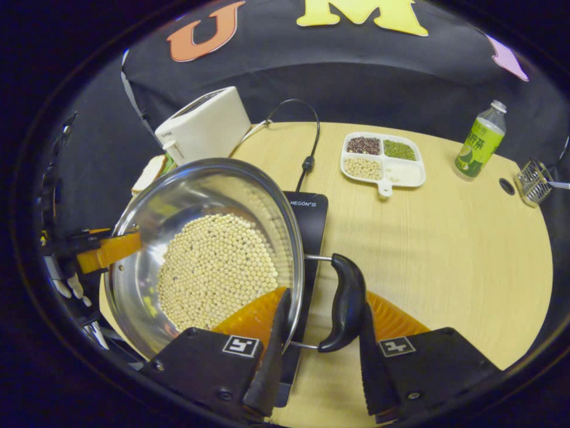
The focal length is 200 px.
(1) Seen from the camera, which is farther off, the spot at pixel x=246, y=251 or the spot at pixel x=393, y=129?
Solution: spot at pixel x=393, y=129
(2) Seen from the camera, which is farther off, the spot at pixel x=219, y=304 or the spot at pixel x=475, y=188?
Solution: spot at pixel x=475, y=188
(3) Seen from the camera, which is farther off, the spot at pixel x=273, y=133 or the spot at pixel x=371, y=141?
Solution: spot at pixel x=273, y=133
